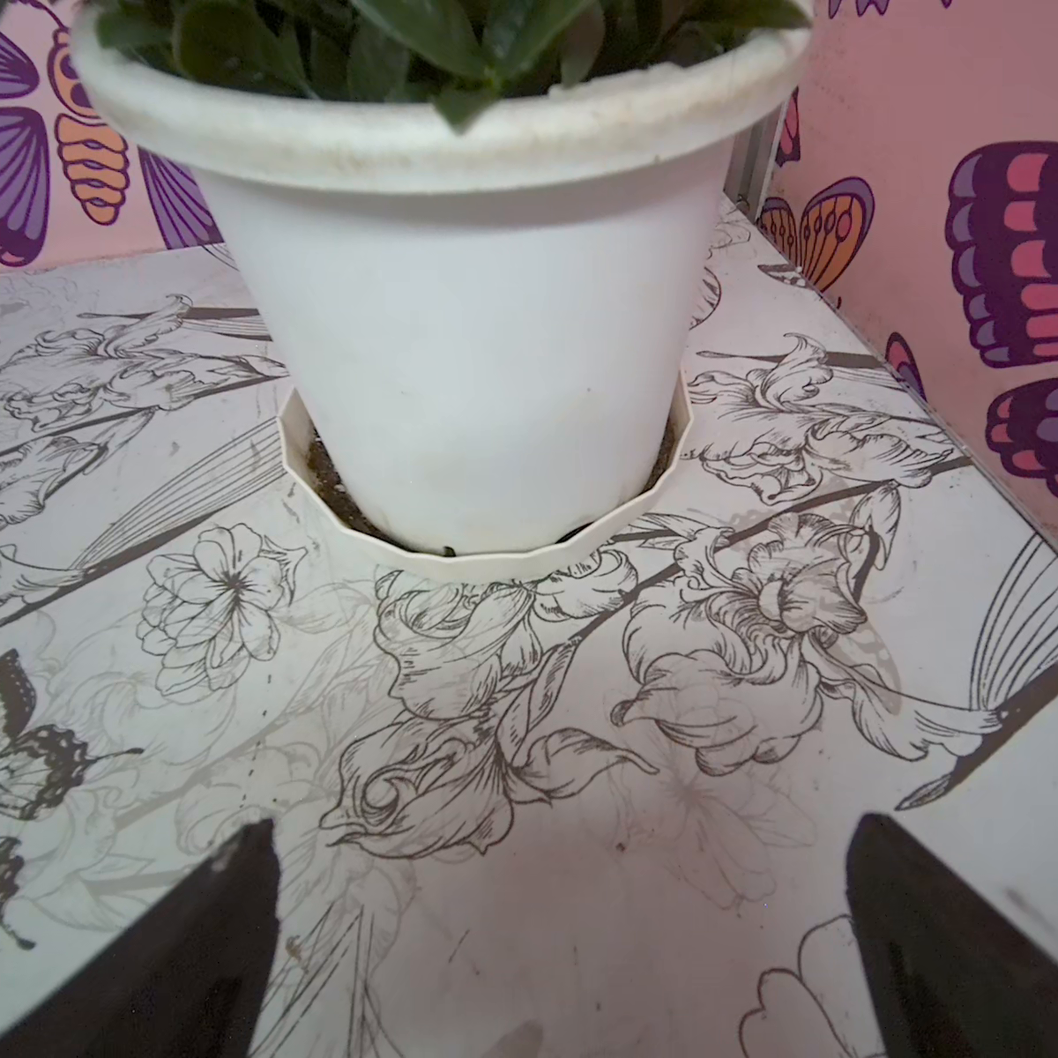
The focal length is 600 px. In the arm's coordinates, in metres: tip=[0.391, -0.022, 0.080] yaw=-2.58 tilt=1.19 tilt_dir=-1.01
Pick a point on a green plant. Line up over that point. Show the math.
Green plant: pixel (464, 48)
Going straight down, the gripper lands at: (566, 945)
Gap right in the image ~ -0.018 m
Gap up in the image ~ 0.091 m
Image right, in the arm's axes = (cos(yaw), sin(yaw)) = (cos(-2.58), sin(-2.58)) = (-0.846, -0.533)
Image up, in the arm's axes = (-sin(yaw), cos(yaw)) = (0.533, -0.846)
Move = gap right * image right + gap up * image up = -0.018 * (-0.846, -0.533) + 0.091 * (0.533, -0.846) = (0.064, -0.067) m
Target = tip + move = (0.391, -0.022) + (0.064, -0.067) = (0.455, -0.089) m
Length of the move = sqrt(0.064**2 + (-0.067)**2) = 0.093 m
Lined up already (within 0.02 m)? 0.093 >= 0.02, so no
